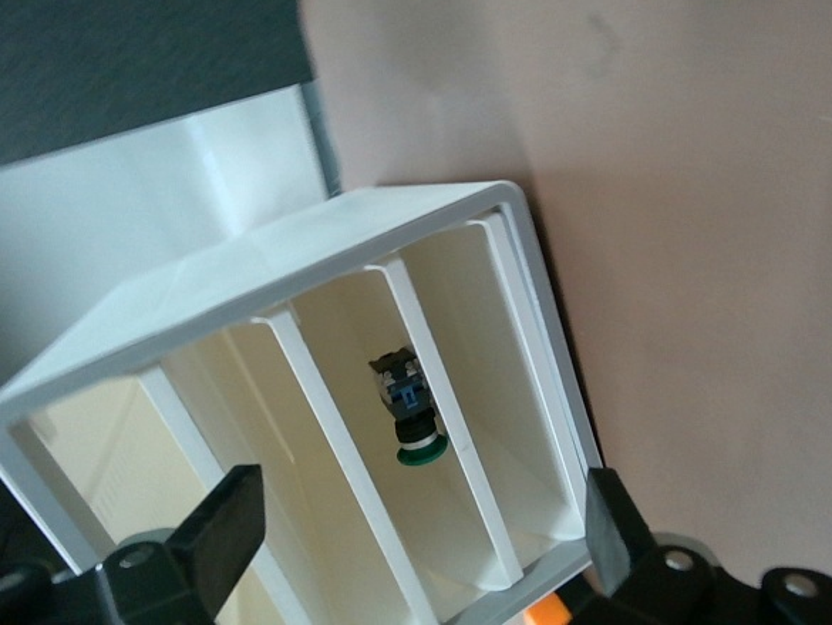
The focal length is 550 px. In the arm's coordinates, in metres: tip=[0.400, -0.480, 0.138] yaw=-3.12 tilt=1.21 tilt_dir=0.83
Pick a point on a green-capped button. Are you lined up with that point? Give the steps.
Green-capped button: pixel (410, 420)
Going straight down, the gripper lands at: (760, 311)
Error right in the image: about -0.127 m
Error up in the image: about -0.185 m
Image right, in the arm's axes = (cos(yaw), sin(yaw)) = (cos(-3.12), sin(-3.12)) = (-1.000, -0.022)
Image up, in the arm's axes = (-sin(yaw), cos(yaw)) = (0.022, -1.000)
Move = error right * image right + error up * image up = -0.127 * (-1.000, -0.022) + (-0.185) * (0.022, -1.000) = (0.123, 0.188) m
Goal = tip + move = (0.400, -0.480) + (0.123, 0.188) = (0.523, -0.292) m
Length of the move = sqrt(0.123^2 + 0.188^2) = 0.225 m
Lined up (within 0.02 m)? 0.225 >= 0.02, so no
